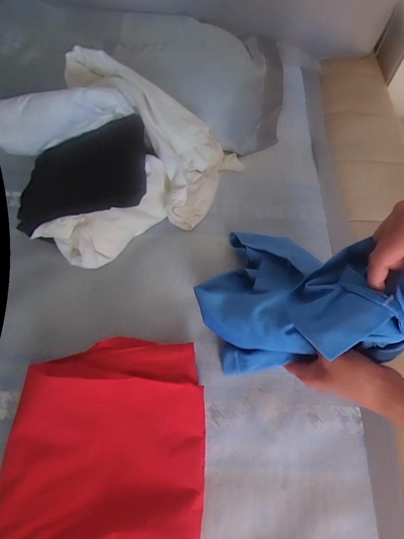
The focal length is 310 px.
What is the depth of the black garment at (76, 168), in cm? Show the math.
Opposite edges: (20, 198), (145, 161)
Actual span ~ 21.0 cm
Apparent span = sqrt((145 - 20)**2 + (198 - 161)**2) = 130 px
Distance from the camera = focal length * actual span / apparent span = 310 * 21.0 / 130 = 50.1 cm
